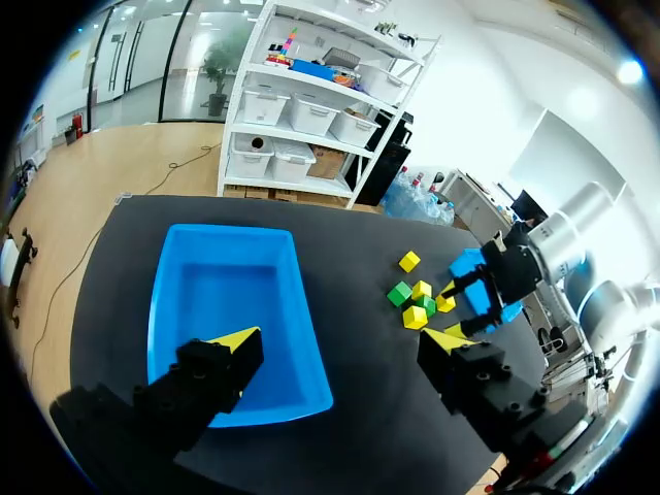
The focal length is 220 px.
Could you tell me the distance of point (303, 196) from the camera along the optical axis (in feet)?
5.80

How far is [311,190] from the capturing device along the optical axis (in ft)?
5.41

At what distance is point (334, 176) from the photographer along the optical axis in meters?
1.79

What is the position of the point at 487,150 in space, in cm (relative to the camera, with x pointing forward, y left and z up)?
(234.5, -212.2, 147.1)

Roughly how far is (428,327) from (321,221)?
30.5cm

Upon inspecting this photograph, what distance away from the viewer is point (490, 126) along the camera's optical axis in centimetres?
206.4

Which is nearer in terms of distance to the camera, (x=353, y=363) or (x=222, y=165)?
(x=353, y=363)

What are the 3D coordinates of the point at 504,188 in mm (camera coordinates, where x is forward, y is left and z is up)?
(2771, -2779, 1078)

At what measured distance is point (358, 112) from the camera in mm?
1409

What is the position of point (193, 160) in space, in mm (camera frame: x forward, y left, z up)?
(1508, 1327, 830)

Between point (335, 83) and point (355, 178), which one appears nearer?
point (335, 83)

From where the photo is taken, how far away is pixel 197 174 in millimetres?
1412

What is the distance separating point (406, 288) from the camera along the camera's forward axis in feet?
1.25

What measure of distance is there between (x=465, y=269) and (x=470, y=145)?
2698 millimetres

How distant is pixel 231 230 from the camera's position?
253mm

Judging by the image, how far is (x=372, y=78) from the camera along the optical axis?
1107mm

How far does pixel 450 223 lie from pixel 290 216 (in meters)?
1.88

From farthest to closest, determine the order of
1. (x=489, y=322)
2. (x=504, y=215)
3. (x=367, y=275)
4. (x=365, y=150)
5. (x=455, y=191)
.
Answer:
(x=455, y=191)
(x=504, y=215)
(x=365, y=150)
(x=367, y=275)
(x=489, y=322)

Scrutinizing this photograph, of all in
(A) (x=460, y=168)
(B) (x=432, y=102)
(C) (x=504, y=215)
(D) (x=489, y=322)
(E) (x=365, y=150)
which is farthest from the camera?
(A) (x=460, y=168)

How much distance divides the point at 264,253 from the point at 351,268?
16.5 cm

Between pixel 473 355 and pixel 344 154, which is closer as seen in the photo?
pixel 473 355

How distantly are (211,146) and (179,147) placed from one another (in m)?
0.36

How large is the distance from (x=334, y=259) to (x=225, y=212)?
223 millimetres
